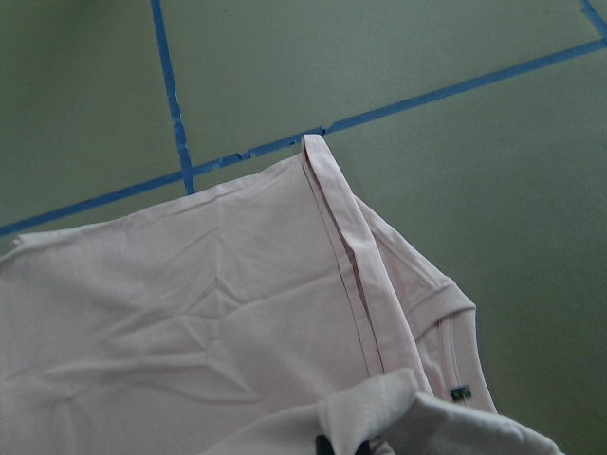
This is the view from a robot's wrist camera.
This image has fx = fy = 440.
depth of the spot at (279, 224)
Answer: 357 mm
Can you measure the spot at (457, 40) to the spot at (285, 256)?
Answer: 261 mm
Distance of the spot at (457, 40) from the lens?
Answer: 409 mm
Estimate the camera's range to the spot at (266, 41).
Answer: 443 mm
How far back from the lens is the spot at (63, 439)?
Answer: 313 mm
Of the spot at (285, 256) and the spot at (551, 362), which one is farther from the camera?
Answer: the spot at (285, 256)
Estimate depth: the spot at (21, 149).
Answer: 431 mm
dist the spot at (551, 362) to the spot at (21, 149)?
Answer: 494 mm
